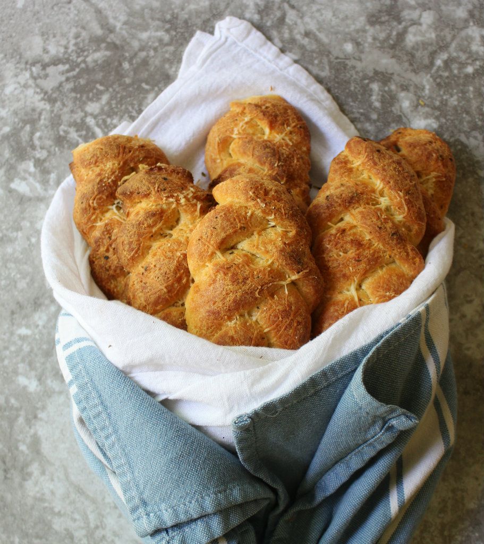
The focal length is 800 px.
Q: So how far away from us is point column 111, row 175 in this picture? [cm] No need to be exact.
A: approx. 65 cm
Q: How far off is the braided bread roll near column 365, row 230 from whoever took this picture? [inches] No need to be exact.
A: approx. 24 in
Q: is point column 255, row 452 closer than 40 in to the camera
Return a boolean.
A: true
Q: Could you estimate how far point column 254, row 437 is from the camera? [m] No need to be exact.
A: approx. 0.58 m
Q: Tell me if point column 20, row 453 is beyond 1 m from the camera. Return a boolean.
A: false
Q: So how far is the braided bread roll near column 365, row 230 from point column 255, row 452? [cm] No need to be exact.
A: approx. 19 cm
